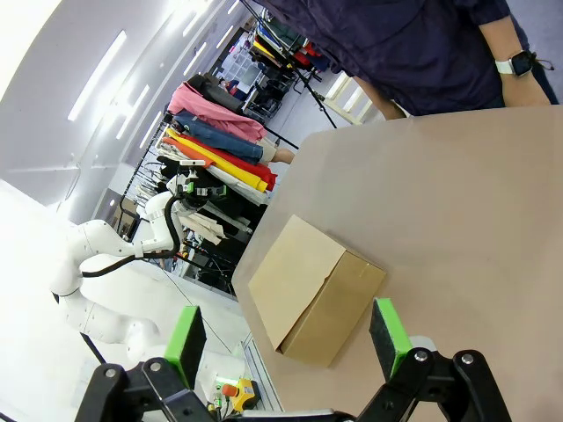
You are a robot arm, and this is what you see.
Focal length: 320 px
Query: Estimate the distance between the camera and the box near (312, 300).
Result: 43.3 cm
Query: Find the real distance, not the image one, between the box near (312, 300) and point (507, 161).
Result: 32.3 cm
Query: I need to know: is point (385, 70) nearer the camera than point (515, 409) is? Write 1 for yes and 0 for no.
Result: 0
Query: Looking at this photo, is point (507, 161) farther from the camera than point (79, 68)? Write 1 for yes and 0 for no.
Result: 0
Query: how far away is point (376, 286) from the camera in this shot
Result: 44.9 cm
